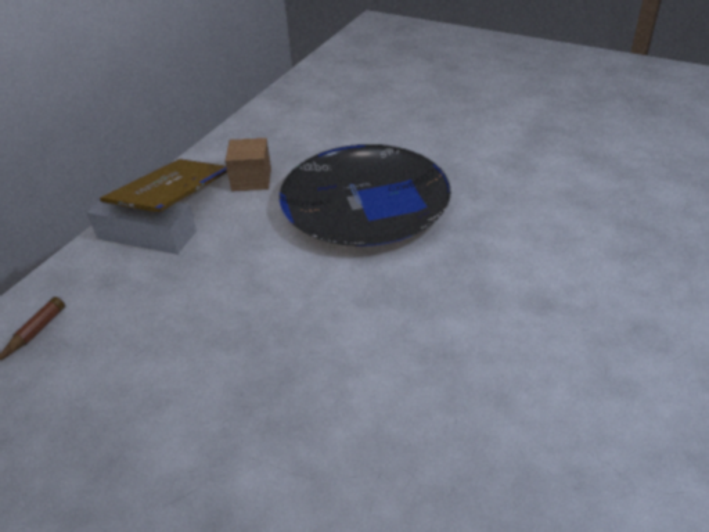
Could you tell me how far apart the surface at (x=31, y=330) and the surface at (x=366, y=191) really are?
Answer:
about 43.8 cm
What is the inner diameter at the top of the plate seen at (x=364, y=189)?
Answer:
about 21.7 cm
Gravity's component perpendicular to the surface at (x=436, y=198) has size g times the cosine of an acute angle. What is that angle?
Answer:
about 27°
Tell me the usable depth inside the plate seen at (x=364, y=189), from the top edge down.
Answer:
about 2.1 cm
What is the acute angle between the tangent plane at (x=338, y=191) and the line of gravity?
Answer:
about 90°
